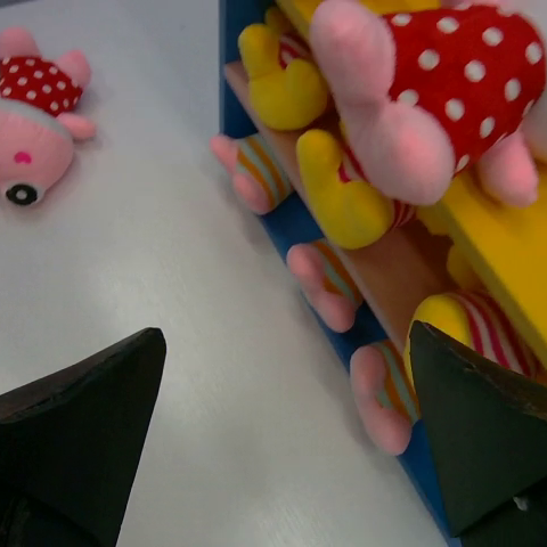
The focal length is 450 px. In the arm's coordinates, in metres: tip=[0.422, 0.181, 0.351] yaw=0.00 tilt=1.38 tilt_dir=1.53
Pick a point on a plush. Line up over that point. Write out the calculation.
Plush: at (9, 137)
Where the gripper would land: (235, 458)
Gap right in the picture ≈ -0.248 m
Gap up in the picture ≈ 0.287 m
Picture right, in the arm's axes = (cos(yaw), sin(yaw)) = (cos(0.00), sin(0.00)) = (1.000, 0.000)
Picture up, in the arm's axes = (-sin(yaw), cos(yaw)) = (0.000, 1.000)
Move = gap right × picture right + gap up × picture up = -0.248 × (1.000, 0.000) + 0.287 × (0.000, 1.000) = (-0.248, 0.287) m
Goal = tip + move = (0.422, 0.181) + (-0.248, 0.287) = (0.174, 0.468) m
Distance to move = √((-0.248)² + 0.287²) = 0.379 m
Lined up before the move (within 0.02 m)? 0.379 ≥ 0.02, so no
